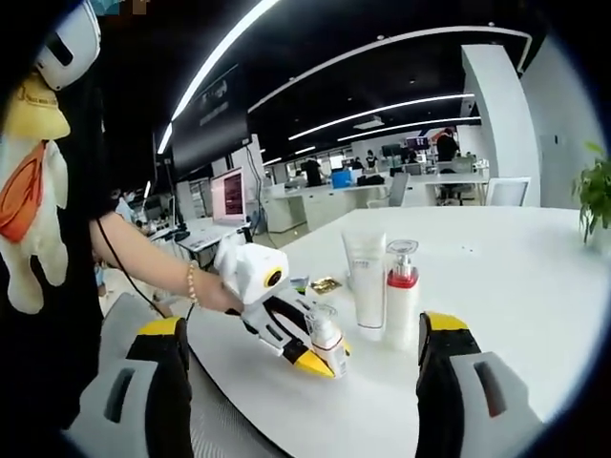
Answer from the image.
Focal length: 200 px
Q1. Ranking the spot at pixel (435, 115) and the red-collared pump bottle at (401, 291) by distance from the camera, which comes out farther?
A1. the spot at pixel (435, 115)

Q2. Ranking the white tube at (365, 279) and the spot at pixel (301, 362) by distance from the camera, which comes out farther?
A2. the white tube at (365, 279)

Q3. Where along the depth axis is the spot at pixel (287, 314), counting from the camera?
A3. roughly 25.4cm

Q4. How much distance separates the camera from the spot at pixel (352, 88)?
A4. roughly 317.0cm

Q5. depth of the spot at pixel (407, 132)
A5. roughly 478.1cm

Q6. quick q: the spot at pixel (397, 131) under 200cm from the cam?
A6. nope

